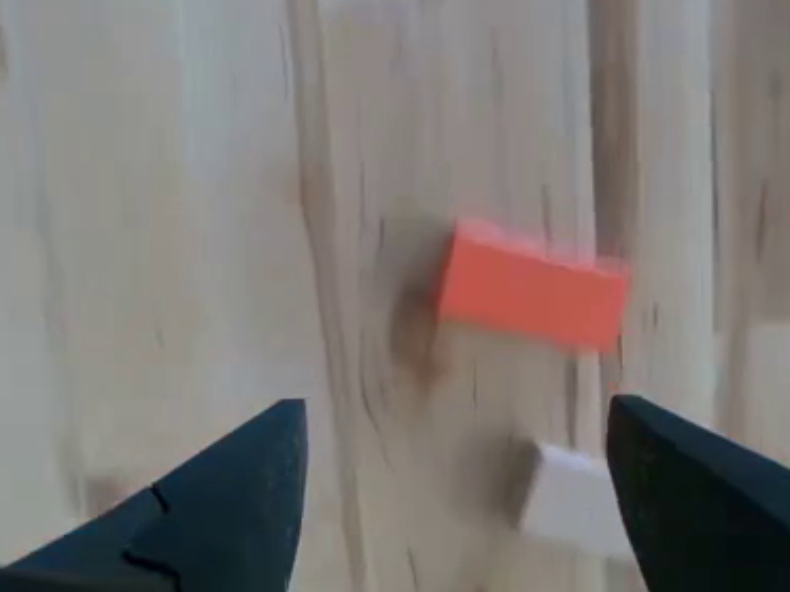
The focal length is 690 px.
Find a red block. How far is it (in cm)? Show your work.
Position in the image: (544, 293)
Endpoints: (446, 266), (624, 308)
Size in pixels = √((624 - 446)² + (308 - 266)²) = 183 px
Real size ≈ 6.2 cm
Depth = focal length · real size / size in pixels = 690 · 6.2 / 183 = 23.4 cm
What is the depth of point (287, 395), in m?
0.23
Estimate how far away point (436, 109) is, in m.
0.23
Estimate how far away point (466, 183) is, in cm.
23.0
